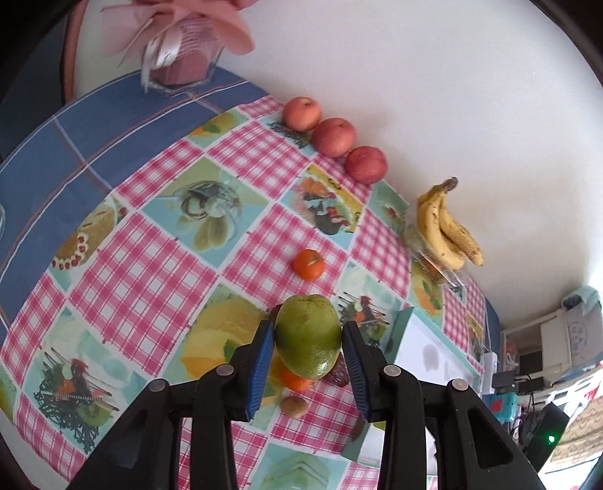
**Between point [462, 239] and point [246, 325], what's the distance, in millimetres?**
approx 394 millimetres

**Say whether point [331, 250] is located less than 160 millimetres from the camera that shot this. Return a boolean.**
False

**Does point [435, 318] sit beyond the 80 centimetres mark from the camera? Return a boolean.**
False

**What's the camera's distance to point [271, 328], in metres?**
Roughly 0.110 metres from the viewpoint.

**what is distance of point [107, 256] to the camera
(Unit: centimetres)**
That's 16.4 centimetres.

